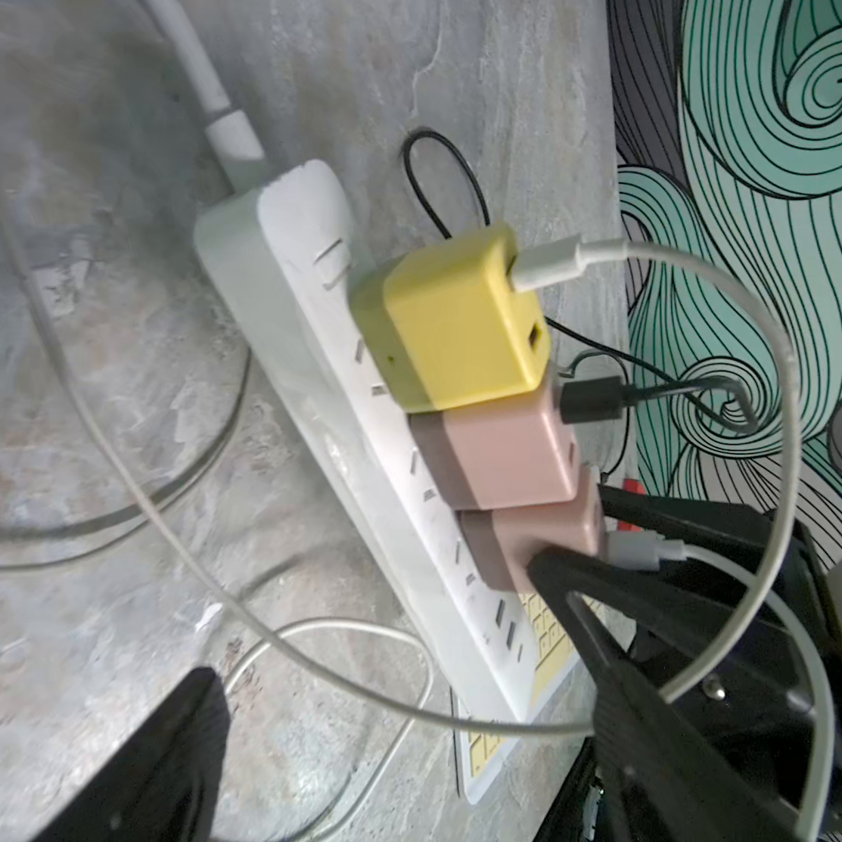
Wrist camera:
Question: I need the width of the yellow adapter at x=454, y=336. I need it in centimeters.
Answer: 4.9 centimeters

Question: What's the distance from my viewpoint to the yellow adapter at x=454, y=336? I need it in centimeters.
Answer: 13.8 centimeters

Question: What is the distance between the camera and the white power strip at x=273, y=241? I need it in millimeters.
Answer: 129 millimeters

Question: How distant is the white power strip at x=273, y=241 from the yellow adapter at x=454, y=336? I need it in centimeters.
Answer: 5.2 centimeters

